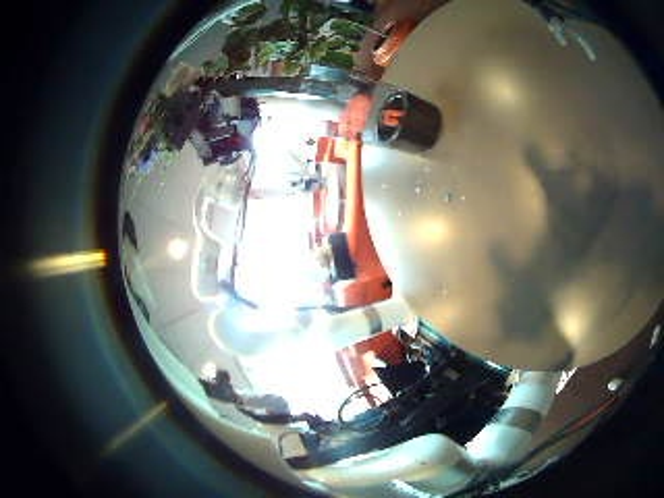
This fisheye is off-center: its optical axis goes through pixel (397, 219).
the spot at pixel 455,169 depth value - 25.5 cm.
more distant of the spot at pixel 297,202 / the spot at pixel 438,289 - The spot at pixel 297,202.
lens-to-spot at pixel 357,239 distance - 106.6 cm.
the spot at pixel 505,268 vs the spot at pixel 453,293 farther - The spot at pixel 453,293.
